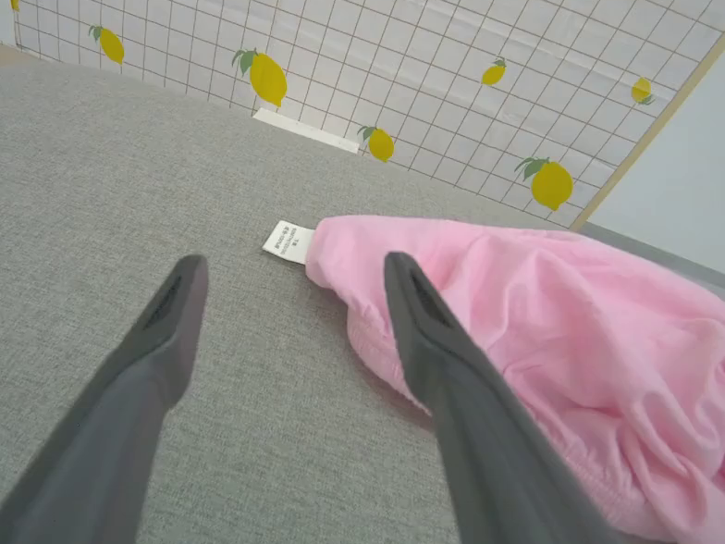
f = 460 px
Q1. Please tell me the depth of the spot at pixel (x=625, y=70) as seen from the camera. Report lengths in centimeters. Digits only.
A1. 78

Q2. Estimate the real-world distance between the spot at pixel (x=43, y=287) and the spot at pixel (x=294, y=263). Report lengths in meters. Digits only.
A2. 0.13

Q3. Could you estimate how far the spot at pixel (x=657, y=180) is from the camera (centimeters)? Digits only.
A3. 110

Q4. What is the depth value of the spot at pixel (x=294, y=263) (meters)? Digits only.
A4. 0.26

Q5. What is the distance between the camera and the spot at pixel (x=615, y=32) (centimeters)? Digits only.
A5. 75

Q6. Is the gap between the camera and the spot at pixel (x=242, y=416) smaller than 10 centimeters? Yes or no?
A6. No.

